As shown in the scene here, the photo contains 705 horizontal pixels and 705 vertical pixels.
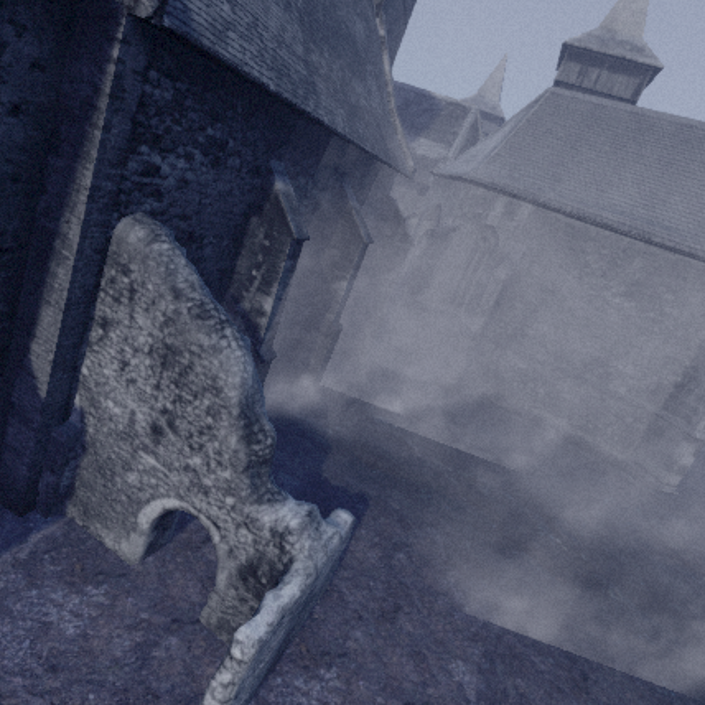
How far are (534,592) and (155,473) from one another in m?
7.91

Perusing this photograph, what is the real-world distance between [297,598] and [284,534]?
30.4 inches

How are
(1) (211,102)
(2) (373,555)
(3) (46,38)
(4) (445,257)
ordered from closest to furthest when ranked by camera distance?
(3) (46,38) → (1) (211,102) → (2) (373,555) → (4) (445,257)

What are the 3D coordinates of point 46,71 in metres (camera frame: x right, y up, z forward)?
(-3.45, 3.16, 5.65)

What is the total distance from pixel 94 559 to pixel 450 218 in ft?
59.1

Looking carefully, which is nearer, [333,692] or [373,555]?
[333,692]

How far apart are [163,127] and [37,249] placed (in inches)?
90.2

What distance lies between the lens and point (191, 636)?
22.6ft

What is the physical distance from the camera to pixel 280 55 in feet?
28.7

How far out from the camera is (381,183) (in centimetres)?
1680

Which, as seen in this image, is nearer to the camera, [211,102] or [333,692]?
[333,692]

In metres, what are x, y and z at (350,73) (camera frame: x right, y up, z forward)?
(-0.10, 7.13, 13.34)

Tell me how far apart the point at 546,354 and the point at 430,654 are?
14.2 meters

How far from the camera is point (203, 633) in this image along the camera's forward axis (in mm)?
6991

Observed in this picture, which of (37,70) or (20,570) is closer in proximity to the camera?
(37,70)

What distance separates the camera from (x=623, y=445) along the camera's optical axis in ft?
63.8

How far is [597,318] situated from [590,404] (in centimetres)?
309

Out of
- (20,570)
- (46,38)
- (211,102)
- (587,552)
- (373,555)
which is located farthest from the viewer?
(587,552)

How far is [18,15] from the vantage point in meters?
5.10

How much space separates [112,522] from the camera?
24.8 ft

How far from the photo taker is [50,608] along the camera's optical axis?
643 cm

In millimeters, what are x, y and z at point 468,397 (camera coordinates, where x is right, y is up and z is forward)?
(4499, -1771, 21145)

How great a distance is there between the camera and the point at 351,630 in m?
8.06
